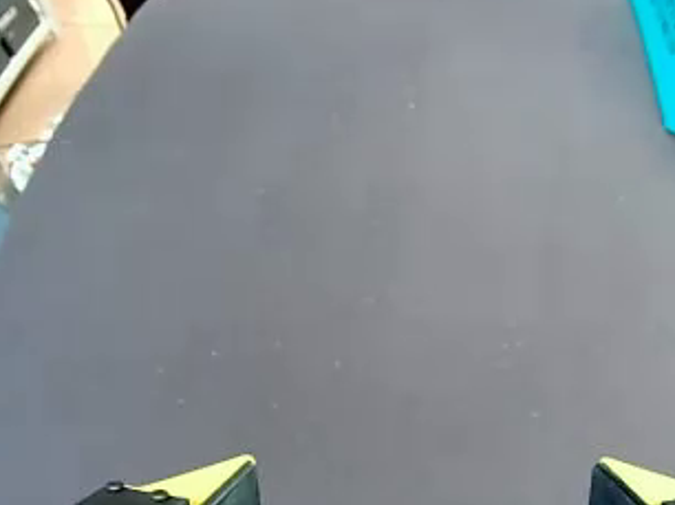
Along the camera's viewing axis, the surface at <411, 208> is 36.4 centimeters out.
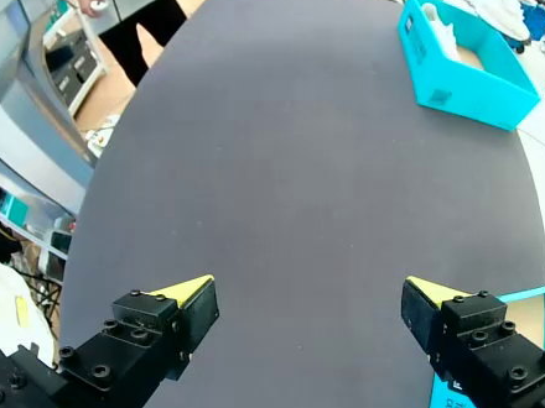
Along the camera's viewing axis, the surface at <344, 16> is 61.2 centimeters out.
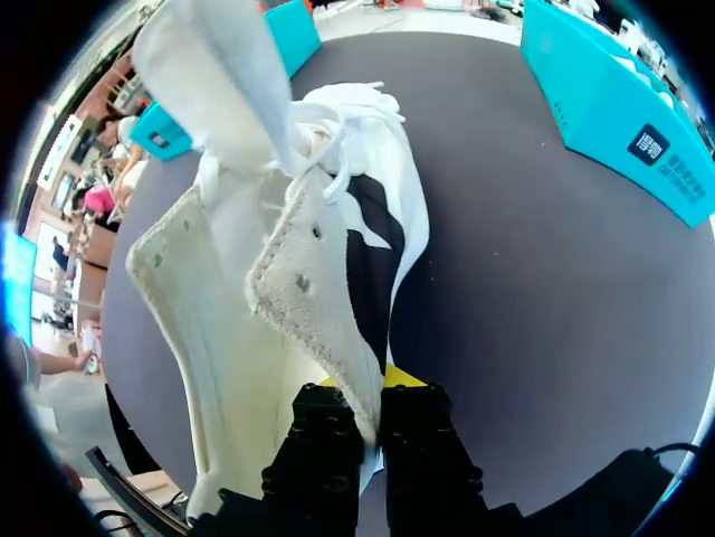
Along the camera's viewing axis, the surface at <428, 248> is 17.9 centimeters out.
